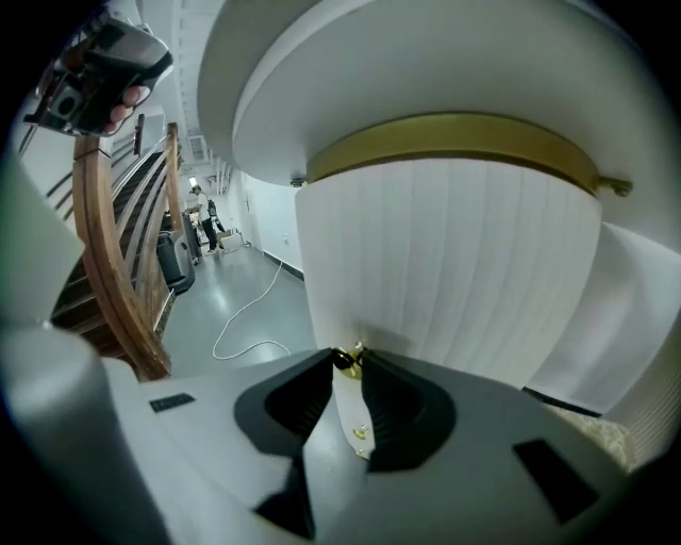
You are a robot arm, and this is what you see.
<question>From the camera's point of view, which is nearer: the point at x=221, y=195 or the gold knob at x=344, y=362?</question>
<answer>Looks like the gold knob at x=344, y=362.</answer>
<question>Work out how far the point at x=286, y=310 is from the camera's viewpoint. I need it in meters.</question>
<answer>Its depth is about 1.129 meters.</answer>
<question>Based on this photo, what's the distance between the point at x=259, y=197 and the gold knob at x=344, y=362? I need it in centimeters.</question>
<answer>I get 274.0 centimeters.</answer>
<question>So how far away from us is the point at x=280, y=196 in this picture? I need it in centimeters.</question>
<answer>About 153.7 centimeters.</answer>
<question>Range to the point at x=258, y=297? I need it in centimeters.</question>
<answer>Around 131.1 centimeters.</answer>
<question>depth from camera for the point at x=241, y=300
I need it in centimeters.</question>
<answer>I'd estimate 126.1 centimeters.</answer>
